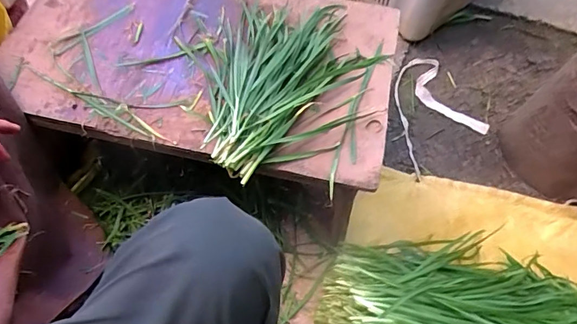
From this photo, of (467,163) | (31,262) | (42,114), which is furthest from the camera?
(467,163)

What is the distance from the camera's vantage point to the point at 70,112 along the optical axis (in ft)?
1.965

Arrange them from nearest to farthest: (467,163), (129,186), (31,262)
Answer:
(31,262) → (129,186) → (467,163)

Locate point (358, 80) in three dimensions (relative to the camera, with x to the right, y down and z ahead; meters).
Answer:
(0.109, -0.128, 0.679)

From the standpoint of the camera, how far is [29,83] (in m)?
0.621

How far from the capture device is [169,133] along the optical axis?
60.3 centimetres

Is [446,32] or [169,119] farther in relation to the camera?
[446,32]

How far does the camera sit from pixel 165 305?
31.2 cm

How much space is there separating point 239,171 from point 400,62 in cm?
67.7

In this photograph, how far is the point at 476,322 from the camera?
0.642 m

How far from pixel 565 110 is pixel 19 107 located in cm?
90.3

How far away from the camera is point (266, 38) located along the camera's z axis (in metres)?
0.679

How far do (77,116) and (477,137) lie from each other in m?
0.843

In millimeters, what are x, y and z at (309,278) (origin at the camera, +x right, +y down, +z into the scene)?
(37, 217, 802)

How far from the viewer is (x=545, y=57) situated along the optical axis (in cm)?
112.0

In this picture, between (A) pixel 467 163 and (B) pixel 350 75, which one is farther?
(A) pixel 467 163

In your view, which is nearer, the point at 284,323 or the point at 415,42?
the point at 284,323

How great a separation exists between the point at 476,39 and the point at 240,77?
2.583 ft

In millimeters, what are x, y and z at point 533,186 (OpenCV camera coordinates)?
(515, 52, 949)

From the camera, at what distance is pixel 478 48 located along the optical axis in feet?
3.760

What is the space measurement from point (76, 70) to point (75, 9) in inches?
4.59

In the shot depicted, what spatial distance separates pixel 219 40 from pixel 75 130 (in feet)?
0.877

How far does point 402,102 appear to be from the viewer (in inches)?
41.36
